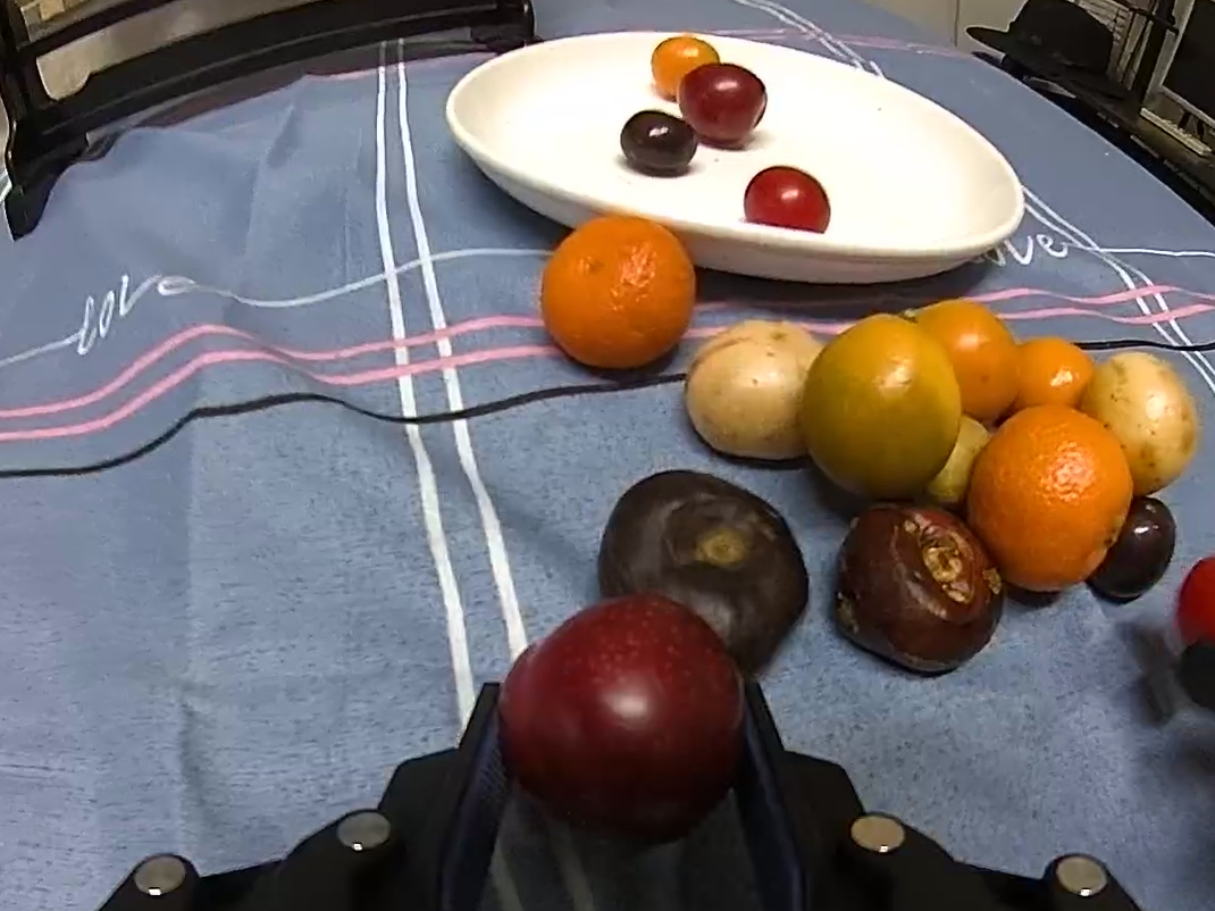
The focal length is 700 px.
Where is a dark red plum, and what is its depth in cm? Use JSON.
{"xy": [623, 713], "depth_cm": 9.3}
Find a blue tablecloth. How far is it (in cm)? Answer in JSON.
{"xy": [107, 599], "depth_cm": 14.5}
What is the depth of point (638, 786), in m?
0.092
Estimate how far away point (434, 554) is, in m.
0.158
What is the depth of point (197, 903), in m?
0.063
